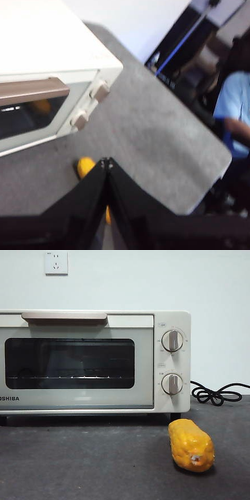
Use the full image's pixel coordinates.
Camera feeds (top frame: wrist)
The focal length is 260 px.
From the viewpoint of this photo, the oven @ (7, 46) is 0.290 m away.
For the fingers to line up with the oven @ (7, 46), the hand should shift 0.113 m left.
The tool-frame vertical offset from the gripper line to the oven @ (7, 46) comes out to 0.041 m up.
